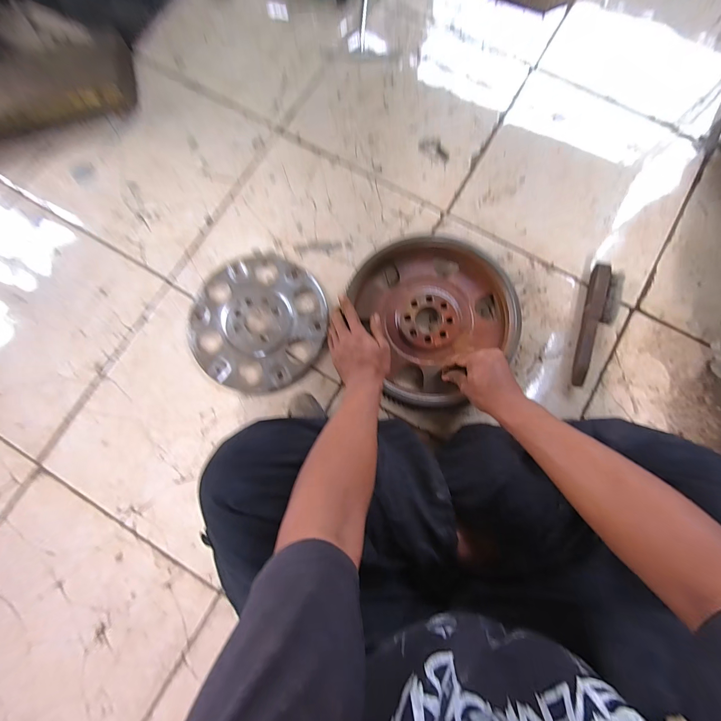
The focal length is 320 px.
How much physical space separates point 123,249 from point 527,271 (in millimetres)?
815

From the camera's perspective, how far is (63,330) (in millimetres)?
618

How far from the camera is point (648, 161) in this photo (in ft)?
2.11

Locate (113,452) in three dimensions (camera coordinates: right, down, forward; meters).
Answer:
(-0.454, 0.168, 0.585)

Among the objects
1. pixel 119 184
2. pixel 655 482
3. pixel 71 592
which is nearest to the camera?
pixel 655 482

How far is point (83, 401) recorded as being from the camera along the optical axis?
605mm

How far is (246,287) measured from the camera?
62.8 cm

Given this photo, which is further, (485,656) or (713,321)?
(713,321)

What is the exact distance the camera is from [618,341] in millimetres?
605

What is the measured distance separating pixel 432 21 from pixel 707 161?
65.4cm

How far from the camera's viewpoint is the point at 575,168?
2.161ft

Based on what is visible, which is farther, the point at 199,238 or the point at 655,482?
the point at 199,238

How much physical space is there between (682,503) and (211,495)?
1.535 feet

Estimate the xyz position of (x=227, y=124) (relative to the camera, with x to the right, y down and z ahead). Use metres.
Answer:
(-0.289, -0.512, 0.689)

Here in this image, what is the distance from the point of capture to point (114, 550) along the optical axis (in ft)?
1.79

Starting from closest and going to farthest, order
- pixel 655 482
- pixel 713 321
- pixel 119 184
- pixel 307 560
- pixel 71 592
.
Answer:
pixel 307 560, pixel 655 482, pixel 71 592, pixel 713 321, pixel 119 184

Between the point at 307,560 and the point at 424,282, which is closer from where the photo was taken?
the point at 307,560

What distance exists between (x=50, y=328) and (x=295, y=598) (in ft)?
2.38

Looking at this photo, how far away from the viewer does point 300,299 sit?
2.037ft

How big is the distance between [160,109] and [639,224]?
1.04 metres

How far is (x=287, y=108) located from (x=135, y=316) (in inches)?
21.65

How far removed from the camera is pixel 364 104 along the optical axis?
0.69 metres

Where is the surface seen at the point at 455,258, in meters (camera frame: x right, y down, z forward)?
(0.179, -0.191, 0.598)
